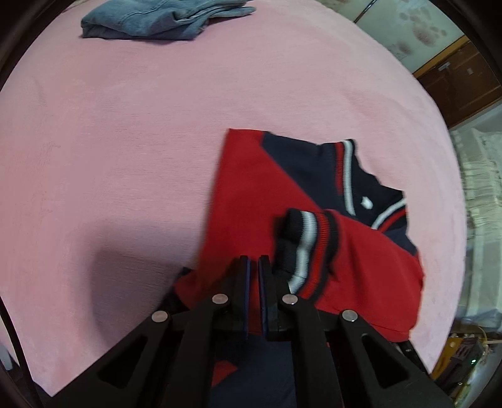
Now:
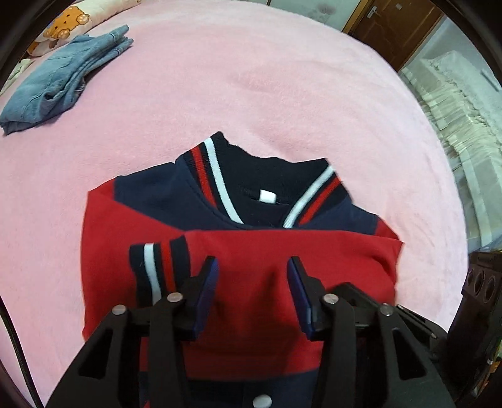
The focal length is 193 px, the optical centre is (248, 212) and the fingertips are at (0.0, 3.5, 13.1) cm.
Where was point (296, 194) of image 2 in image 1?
[380, 209]
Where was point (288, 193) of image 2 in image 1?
[375, 206]
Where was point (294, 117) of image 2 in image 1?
[384, 148]
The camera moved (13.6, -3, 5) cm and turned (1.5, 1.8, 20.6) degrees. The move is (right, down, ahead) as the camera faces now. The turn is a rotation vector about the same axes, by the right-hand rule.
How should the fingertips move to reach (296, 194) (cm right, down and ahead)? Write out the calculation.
Same point in image 1: (380, 209)
Lens distortion: too large to triangulate
Estimated depth ≈ 14.4 cm
Right of the camera = (x − centre x) × depth / focal length = (296 − 248) × 14.4 / 193 = 3.6 cm
Down from the camera = (y − centre y) × depth / focal length = (194 − 212) × 14.4 / 193 = -1.3 cm
Offset = (right, down, depth) − fingertips = (3.6, -1.3, 14.4) − (0.0, 3.5, 13.1) = (3.6, -4.8, 1.3) cm
Between the fingers? no
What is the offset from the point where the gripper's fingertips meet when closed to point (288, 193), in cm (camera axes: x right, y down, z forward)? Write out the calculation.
Same point in image 1: (375, 206)
Lens distortion: too large to triangulate
Estimated depth ≈ 14.4 cm
Right of the camera = (x − centre x) × depth / focal length = (288 − 248) × 14.4 / 193 = 3.0 cm
Down from the camera = (y − centre y) × depth / focal length = (193 − 212) × 14.4 / 193 = -1.4 cm
Offset = (right, down, depth) − fingertips = (3.0, -1.4, 14.4) − (0.0, 3.5, 13.1) = (3.0, -4.9, 1.3) cm
Between the fingers? no
